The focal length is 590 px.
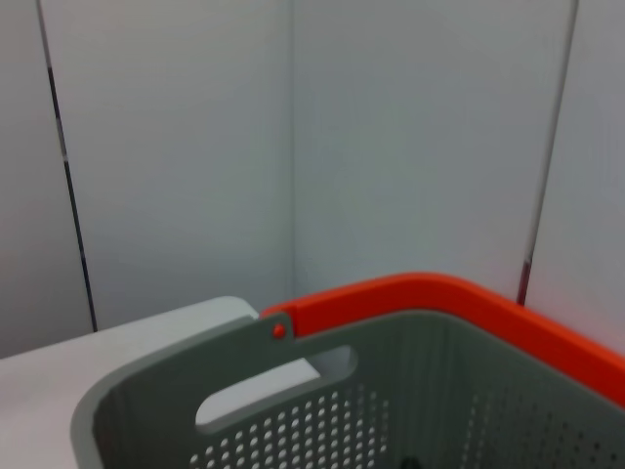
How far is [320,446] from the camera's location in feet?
1.33

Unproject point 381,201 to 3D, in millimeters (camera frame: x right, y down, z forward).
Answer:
(64, -37, 600)

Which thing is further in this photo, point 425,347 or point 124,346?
point 124,346

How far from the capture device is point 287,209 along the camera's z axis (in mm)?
803

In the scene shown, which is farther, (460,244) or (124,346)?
(124,346)

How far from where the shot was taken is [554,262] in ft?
1.30

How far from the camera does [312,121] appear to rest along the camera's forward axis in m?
0.70

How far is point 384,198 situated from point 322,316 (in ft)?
0.79

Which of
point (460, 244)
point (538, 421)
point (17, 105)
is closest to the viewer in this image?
point (538, 421)

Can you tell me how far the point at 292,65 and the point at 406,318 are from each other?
1.391 feet

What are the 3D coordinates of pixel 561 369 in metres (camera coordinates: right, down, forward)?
(0.142, 0.077, 0.350)

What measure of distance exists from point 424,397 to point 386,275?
0.19 m

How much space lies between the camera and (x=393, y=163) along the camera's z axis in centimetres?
56.7

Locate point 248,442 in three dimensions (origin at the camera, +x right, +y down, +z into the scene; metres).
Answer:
(-0.043, 0.126, 0.367)

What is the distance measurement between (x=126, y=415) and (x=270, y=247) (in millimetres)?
523

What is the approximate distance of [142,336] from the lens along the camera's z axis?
67.0 centimetres

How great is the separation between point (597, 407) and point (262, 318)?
0.20m

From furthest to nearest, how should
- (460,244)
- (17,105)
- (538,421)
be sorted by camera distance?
(17,105)
(460,244)
(538,421)

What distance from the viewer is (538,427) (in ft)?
1.22

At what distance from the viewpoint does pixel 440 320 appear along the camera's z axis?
40.8cm

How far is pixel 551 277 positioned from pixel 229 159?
0.46m

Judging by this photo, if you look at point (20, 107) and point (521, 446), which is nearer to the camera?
point (521, 446)

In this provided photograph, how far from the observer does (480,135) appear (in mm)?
445
